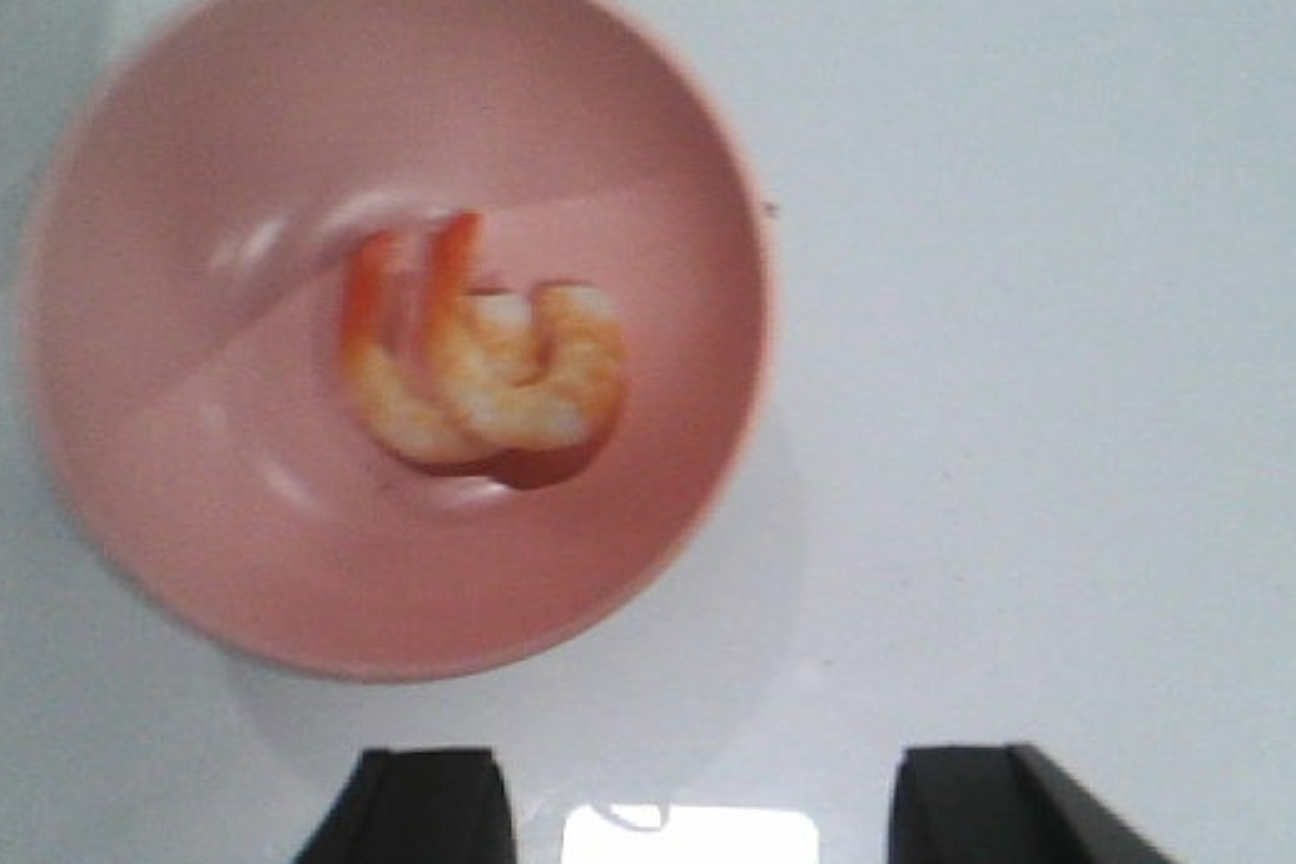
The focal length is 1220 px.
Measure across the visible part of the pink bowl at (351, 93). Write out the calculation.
Real span ≈ 13.7 cm
Edge pixels: (20, 298), (769, 327)
Span in the image = √((769 − 20)² + (327 − 298)²) = 750 px
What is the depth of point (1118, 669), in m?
0.308
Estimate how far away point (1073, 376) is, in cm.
31.2
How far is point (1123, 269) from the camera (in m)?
0.317
